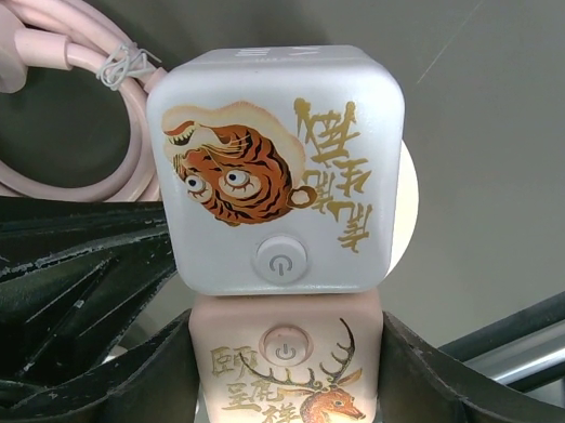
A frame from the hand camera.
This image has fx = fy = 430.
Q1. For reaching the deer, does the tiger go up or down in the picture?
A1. down

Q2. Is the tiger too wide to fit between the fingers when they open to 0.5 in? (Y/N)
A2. Y

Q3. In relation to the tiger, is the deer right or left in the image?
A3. right

